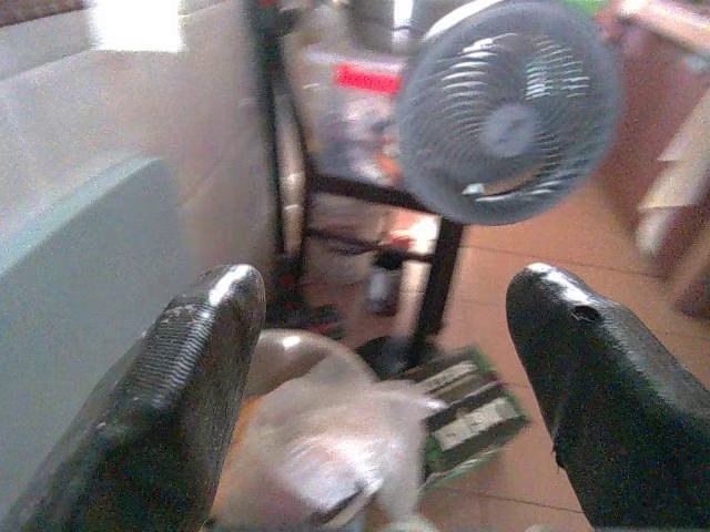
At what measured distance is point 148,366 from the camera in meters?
0.062

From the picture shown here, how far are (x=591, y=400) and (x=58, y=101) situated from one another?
1.450 ft

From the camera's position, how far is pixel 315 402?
52.3 centimetres

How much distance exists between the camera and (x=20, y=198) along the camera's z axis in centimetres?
35.1

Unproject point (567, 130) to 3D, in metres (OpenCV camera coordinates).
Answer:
(0.224, -0.147, 0.481)

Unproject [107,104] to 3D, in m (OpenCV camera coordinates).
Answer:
(-0.238, -0.154, 0.425)

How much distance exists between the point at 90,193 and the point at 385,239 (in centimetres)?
68.9

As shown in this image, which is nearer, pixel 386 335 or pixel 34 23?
pixel 34 23

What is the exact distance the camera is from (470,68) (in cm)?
44.6

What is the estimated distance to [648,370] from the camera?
6.2 centimetres

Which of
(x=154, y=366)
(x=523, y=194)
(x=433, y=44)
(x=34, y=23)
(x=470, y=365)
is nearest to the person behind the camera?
(x=154, y=366)

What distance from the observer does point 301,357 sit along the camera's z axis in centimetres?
59.7

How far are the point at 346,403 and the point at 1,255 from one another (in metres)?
0.329

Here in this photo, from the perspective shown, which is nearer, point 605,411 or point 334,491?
point 605,411

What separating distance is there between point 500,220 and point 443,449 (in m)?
0.421

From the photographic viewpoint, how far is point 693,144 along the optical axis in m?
1.155

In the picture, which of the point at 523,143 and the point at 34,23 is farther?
the point at 523,143

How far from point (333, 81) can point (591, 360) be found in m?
0.759

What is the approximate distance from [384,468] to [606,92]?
44.7 centimetres

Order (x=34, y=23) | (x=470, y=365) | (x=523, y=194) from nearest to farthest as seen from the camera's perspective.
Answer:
1. (x=34, y=23)
2. (x=523, y=194)
3. (x=470, y=365)

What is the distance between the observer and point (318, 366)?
0.584 meters

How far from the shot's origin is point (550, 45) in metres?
0.443

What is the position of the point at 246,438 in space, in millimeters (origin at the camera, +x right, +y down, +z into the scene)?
(-136, 209, 550)
